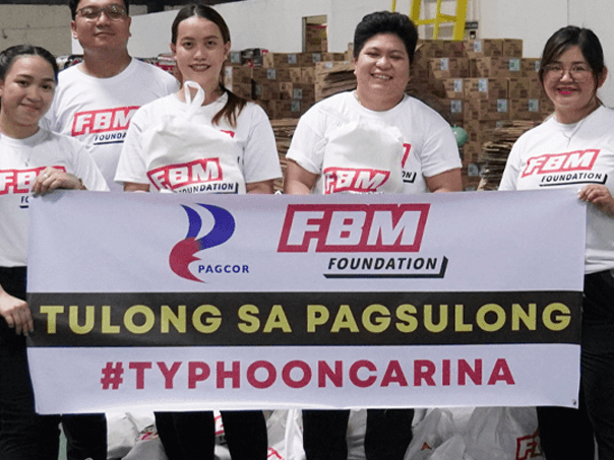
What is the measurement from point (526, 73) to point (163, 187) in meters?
8.45

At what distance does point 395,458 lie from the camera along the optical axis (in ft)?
12.1

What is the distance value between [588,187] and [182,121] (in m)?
1.21

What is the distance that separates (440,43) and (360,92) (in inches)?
312

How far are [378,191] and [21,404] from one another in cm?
121

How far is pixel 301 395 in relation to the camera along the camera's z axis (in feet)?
10.9

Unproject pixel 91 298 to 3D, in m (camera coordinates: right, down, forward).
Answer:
(-0.62, 0.20, 3.29)

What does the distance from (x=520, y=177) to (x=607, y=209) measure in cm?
33

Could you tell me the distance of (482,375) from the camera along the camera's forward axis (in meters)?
3.31

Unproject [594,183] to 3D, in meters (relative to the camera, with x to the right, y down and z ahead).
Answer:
(0.83, -0.14, 3.18)

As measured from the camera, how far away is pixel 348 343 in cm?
332

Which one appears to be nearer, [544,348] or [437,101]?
[544,348]

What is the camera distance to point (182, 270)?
332 cm

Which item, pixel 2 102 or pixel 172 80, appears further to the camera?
pixel 172 80

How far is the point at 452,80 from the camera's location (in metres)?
11.1

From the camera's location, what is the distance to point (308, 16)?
52.0 feet

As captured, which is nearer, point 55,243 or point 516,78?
point 55,243

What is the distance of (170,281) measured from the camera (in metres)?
3.32

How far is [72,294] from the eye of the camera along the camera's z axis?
3275 mm

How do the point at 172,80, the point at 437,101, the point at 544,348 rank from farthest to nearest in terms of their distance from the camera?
the point at 437,101, the point at 172,80, the point at 544,348

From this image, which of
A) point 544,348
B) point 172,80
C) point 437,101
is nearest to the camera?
point 544,348

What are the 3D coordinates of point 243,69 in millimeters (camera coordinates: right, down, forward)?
(-736, -1877, 13225)

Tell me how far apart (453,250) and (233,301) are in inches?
26.3
